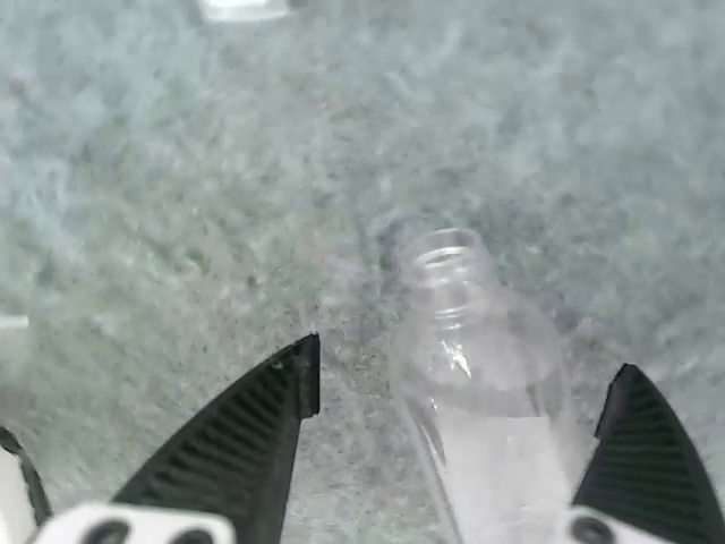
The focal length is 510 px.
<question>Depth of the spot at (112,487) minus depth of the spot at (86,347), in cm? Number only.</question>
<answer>2.7</answer>
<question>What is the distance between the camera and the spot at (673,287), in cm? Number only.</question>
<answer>13.2</answer>
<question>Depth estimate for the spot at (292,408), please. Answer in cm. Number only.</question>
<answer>11.2</answer>
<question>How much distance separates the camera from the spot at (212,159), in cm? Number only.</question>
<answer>13.4</answer>
